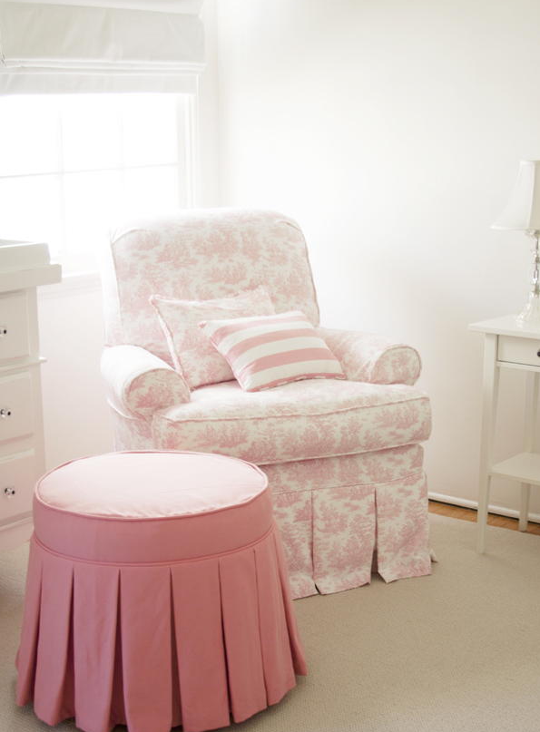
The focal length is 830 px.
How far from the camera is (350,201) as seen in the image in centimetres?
305

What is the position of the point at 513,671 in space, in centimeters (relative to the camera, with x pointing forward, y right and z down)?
(186, 55, 69)

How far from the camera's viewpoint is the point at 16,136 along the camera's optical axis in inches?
109

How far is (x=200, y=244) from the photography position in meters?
2.65

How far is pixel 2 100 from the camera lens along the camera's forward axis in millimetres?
2731

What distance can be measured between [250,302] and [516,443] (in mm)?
1011

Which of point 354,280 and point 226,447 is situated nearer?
point 226,447

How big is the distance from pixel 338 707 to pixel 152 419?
2.74 ft

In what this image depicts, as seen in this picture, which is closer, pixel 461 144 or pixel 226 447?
pixel 226 447

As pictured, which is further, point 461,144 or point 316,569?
point 461,144

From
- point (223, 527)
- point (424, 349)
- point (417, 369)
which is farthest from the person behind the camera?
point (424, 349)

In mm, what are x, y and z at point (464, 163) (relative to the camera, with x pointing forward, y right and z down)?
(2736, 639, -666)

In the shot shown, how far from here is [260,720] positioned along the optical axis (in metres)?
1.66

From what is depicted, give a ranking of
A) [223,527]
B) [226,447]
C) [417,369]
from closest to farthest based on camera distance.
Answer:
[223,527]
[226,447]
[417,369]

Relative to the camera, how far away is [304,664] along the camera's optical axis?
178cm

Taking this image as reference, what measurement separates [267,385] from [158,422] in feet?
1.19

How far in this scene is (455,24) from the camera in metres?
2.68

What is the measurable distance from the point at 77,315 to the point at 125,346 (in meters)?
0.52

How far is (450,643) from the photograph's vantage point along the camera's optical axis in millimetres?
1978

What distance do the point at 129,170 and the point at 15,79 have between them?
0.64 m

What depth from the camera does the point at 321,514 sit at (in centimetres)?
220

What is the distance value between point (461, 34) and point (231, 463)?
1676 mm

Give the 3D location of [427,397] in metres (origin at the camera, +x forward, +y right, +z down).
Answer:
(2.27, 0.43, 0.09)
